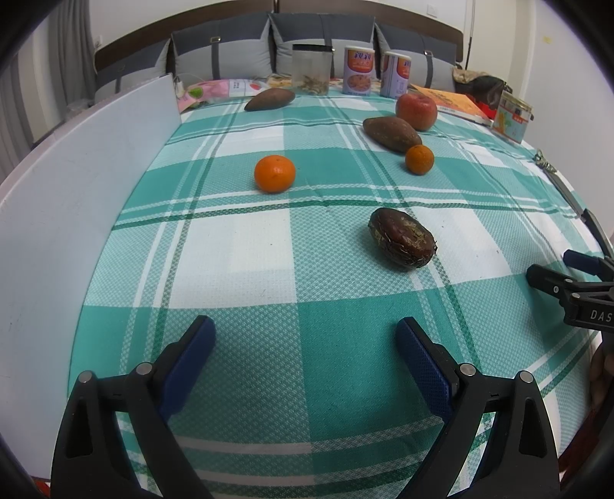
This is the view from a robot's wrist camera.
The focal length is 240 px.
[request] Someone told to hand over the right one of the orange fruit at (273, 172) and the red apple, as seen in this photo, gives the orange fruit at (273, 172). Was that wrong?
A) no
B) yes
[reply] B)
[request] Which way does the red apple travel if it's shoved outward, away from the photo's middle, left or right?
A) left
B) right
[reply] B)
[request] Interpolating halfway from the brown fruit at (395, 134) toward the orange fruit at (273, 172), is the new point to the left or right of where you started?
A) right
B) left
[reply] B)
